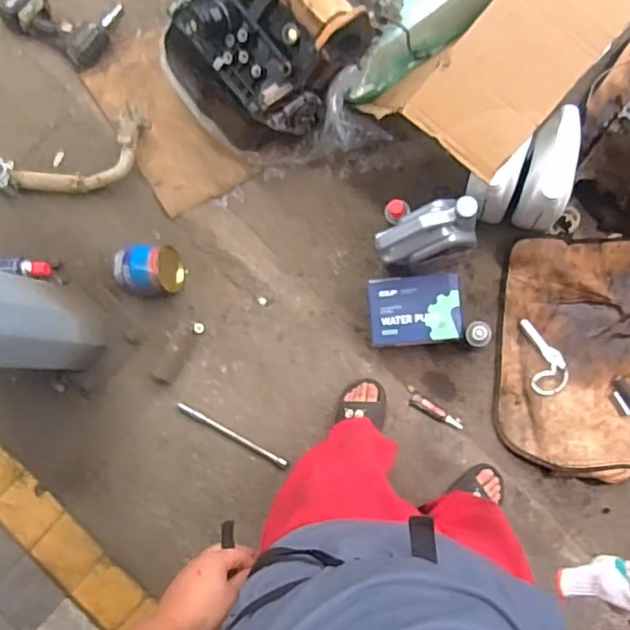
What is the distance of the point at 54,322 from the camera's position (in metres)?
1.38

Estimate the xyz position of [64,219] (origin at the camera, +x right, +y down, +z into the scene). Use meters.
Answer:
(-0.617, -0.232, 1.643)

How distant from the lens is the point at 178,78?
155.1 centimetres

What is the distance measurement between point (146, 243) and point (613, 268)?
117.5 centimetres

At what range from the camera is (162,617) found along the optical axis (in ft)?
1.87

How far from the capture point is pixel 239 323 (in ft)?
5.08

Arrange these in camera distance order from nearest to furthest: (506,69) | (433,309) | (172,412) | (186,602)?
(186,602)
(506,69)
(433,309)
(172,412)

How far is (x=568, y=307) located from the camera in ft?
4.64

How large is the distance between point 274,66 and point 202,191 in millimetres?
390

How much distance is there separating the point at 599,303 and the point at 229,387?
94.6cm

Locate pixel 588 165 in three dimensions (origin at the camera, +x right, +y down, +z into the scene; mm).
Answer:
(654, -355, 1367)

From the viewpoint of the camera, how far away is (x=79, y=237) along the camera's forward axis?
1.65 meters

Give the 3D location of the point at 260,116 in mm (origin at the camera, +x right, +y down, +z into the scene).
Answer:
(-107, -429, 1376)

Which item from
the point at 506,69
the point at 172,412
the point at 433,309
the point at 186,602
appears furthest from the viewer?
the point at 172,412

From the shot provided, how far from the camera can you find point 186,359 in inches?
61.16

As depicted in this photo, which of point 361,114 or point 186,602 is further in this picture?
point 361,114

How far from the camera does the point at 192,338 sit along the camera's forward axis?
1551 millimetres

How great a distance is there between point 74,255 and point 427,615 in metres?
1.45

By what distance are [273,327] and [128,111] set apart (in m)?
0.64

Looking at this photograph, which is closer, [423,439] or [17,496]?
[423,439]

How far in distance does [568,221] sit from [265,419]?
90.4 cm

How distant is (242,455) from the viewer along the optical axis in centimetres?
148.2
